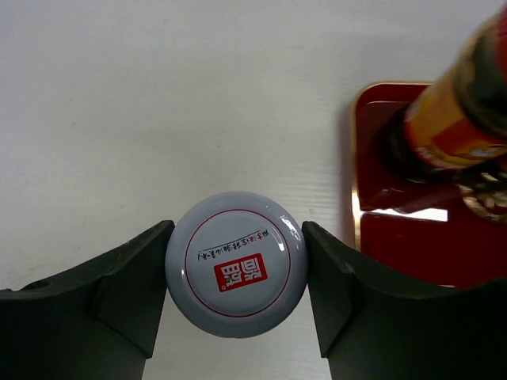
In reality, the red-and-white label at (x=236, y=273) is 0.010 m wide.
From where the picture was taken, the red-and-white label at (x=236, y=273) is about 0.125 m away.
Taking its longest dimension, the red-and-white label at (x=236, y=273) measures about 0.020 m.
